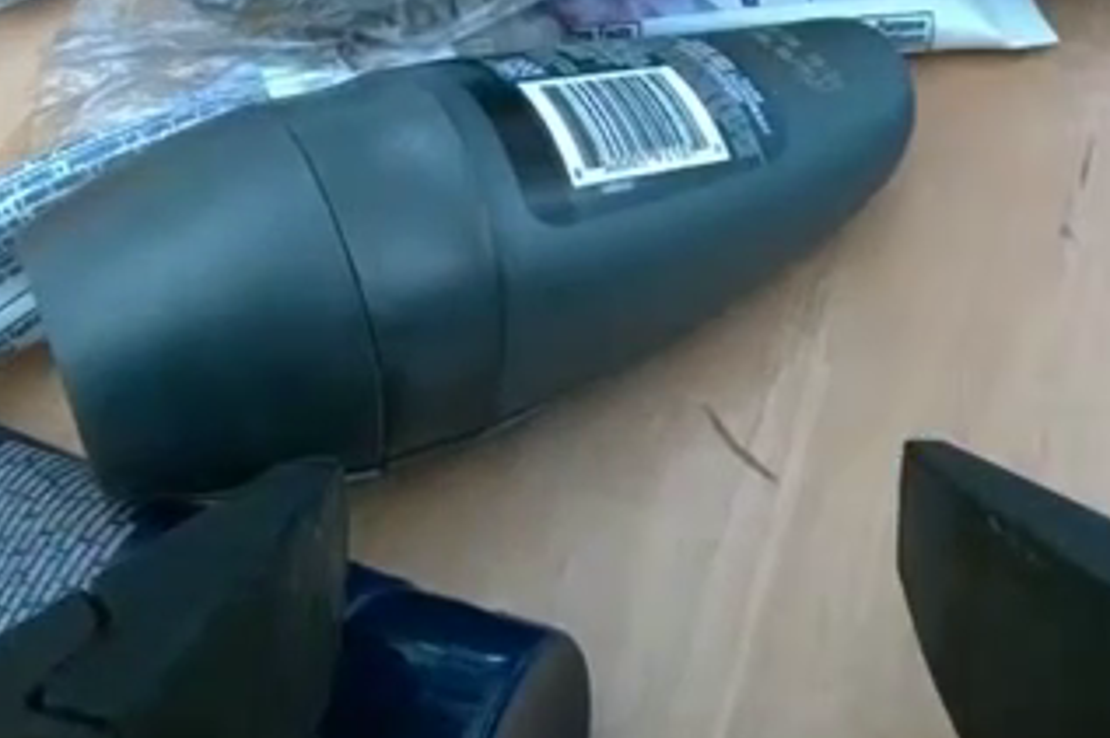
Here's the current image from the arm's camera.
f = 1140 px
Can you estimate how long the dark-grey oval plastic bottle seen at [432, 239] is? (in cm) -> It's about 10.7 centimeters long.
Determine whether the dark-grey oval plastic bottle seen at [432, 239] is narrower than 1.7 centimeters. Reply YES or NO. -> NO
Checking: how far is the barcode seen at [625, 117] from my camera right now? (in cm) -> That's 13.1 centimeters.
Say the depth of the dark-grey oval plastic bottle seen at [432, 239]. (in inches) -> Estimated at 4.6 inches.
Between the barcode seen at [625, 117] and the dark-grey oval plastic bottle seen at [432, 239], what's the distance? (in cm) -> They're about 2.9 centimeters apart.
